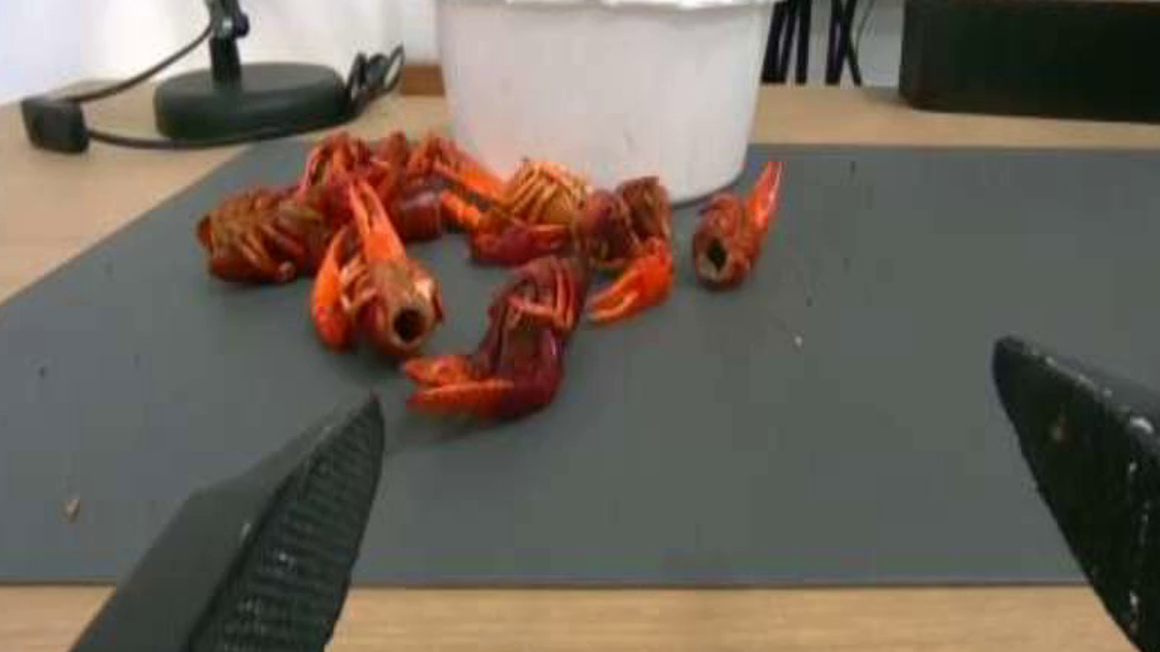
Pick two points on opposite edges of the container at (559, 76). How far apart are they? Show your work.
Actual span ≈ 17.9 cm
Edge pixels: (442, 68), (755, 90)
Apparent span = √((755 - 442)² + (90 - 68)²) = 314 px
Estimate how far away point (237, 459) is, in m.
0.226
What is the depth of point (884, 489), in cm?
21.8
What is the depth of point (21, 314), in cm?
30.3
